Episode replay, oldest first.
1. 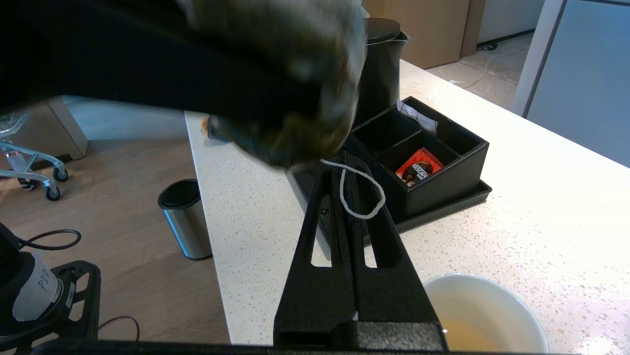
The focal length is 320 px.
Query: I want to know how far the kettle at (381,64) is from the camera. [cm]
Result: 47.7
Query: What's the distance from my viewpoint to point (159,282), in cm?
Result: 140.2
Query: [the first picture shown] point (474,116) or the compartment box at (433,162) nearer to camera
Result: compartment box at (433,162)
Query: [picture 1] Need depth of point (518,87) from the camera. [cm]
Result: 156.4
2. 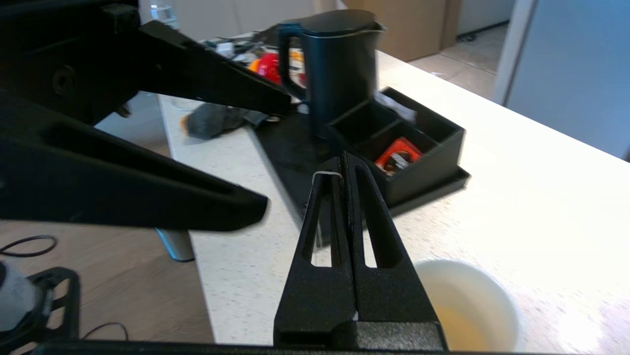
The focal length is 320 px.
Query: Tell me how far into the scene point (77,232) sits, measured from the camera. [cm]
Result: 170.9
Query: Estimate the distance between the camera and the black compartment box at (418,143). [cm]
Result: 42.8
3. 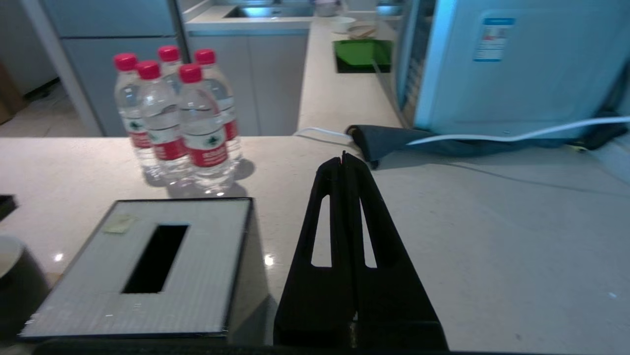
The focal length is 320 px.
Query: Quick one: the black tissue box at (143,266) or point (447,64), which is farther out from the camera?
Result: point (447,64)
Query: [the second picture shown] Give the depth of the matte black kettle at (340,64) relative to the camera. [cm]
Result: 48.4
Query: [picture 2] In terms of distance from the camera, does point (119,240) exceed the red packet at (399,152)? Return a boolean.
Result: true
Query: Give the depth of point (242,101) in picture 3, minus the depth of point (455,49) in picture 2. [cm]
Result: -94.1
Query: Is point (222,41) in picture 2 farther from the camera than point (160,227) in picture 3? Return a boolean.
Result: true
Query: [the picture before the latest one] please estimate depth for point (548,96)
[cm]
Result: 137.6
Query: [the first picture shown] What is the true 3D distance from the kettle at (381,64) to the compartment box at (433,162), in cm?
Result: 16.9
